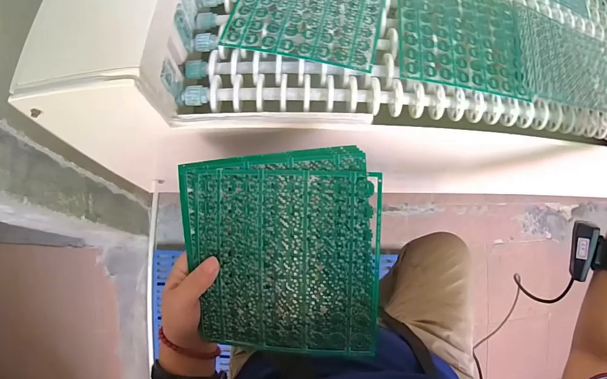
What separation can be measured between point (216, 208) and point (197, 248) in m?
0.043

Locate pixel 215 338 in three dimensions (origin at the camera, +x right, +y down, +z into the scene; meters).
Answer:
(-0.087, 0.140, 0.329)

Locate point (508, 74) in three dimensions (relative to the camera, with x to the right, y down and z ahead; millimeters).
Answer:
(237, -138, 374)

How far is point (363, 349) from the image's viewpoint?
1.012 feet

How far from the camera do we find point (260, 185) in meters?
0.317

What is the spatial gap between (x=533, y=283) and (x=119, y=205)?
1491 millimetres

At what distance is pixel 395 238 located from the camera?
1329mm

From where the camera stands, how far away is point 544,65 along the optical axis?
37.4 cm

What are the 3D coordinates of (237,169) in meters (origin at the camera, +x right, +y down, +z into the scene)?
(-0.058, -0.018, 0.322)

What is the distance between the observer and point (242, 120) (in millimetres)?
357

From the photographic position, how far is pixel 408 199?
1.271 metres

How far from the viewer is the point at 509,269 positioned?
3.965 ft

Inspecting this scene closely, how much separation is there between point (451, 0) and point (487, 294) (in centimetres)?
114.0

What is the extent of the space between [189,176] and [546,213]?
1459 millimetres

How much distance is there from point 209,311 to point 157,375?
102 millimetres

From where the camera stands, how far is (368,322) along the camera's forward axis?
305 millimetres

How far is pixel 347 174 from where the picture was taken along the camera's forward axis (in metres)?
0.310
